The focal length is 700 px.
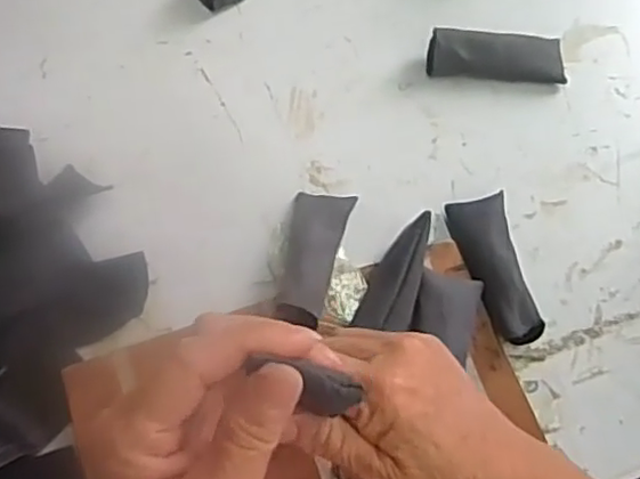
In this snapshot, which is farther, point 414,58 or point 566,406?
point 414,58

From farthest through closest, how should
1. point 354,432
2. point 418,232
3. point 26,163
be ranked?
point 26,163
point 418,232
point 354,432

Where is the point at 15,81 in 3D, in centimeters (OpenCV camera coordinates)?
(-23.6, -12.2, 52.9)

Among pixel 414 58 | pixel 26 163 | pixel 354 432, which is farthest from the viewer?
pixel 414 58

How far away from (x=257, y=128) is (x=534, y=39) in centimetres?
22.6

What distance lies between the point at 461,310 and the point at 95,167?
0.913ft

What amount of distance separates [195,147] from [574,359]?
30.4 centimetres

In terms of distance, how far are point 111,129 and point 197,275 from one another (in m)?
0.137

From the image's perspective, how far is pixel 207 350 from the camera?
0.715 ft

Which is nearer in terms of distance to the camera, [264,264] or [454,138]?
[264,264]

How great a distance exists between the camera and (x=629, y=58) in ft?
1.868

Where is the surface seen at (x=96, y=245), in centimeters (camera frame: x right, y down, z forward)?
(-15.3, 0.4, 47.5)

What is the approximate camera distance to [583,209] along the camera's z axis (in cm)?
51.8

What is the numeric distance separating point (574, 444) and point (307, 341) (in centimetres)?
29.7

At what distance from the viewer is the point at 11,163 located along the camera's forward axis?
49.7 cm

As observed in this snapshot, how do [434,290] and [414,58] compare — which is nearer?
[434,290]

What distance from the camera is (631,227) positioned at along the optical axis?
51.6cm

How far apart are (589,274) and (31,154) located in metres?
0.410

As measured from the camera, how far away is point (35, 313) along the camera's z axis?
449mm

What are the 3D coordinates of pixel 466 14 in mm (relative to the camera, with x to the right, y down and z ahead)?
(120, -186, 575)

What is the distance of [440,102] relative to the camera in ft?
1.796

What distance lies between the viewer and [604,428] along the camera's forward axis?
1.518ft

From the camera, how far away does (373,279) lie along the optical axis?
1.498 feet
